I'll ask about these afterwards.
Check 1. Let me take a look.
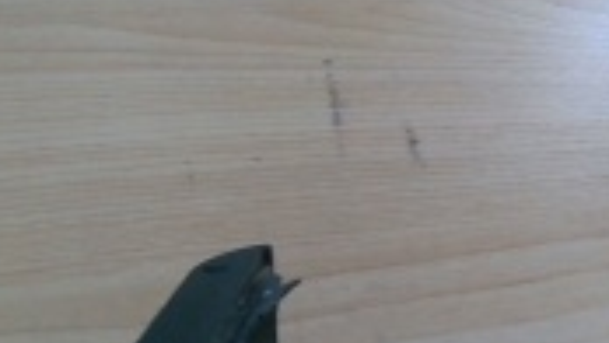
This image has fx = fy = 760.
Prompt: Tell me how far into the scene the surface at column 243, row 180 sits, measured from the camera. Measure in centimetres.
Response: Roughly 21.2 cm.

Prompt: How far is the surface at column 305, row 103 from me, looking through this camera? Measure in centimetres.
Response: Roughly 23.3 cm.

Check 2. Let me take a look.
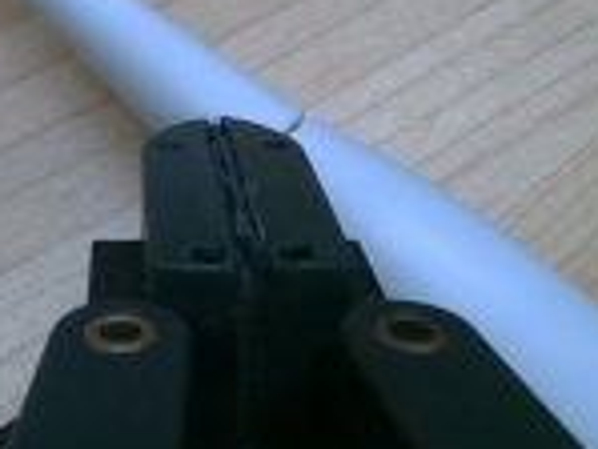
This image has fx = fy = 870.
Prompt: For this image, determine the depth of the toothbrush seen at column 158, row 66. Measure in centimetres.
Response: Roughly 9.9 cm.

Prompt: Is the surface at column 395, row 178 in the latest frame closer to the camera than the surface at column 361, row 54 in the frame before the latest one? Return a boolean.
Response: True

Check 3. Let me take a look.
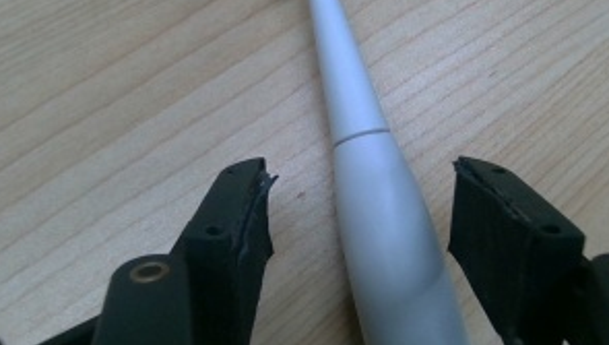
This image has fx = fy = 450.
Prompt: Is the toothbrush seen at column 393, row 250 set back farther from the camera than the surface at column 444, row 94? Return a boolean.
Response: False

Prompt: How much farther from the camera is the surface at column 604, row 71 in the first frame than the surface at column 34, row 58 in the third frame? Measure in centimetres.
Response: 10.9 cm.

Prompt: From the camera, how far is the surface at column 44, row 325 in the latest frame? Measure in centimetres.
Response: Roughly 12.0 cm.

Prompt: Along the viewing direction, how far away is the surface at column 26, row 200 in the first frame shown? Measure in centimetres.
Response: Roughly 20.7 cm.

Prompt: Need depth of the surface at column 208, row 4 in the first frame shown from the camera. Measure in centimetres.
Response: Roughly 26.3 cm.

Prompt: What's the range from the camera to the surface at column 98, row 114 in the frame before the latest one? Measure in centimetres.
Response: Roughly 12.3 cm.

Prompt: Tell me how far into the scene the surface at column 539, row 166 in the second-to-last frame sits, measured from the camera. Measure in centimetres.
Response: Roughly 13.7 cm.

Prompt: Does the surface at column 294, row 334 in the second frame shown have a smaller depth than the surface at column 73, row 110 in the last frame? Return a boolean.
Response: True

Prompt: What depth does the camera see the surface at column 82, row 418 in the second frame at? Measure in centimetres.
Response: Roughly 6.1 cm.

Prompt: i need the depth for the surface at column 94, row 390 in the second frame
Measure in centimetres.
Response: Roughly 6.3 cm.

